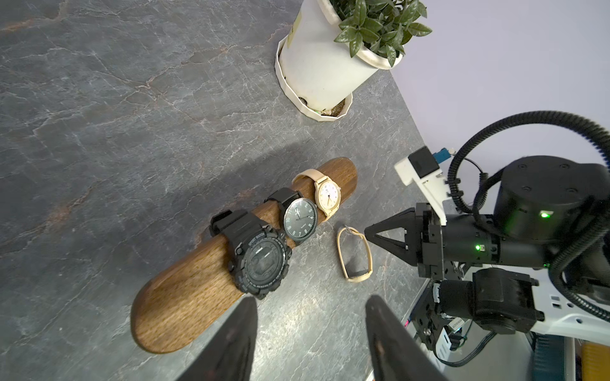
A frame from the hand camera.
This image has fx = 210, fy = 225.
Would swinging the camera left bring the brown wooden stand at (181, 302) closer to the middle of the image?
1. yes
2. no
1
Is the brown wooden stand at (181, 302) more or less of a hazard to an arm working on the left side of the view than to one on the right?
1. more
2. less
1
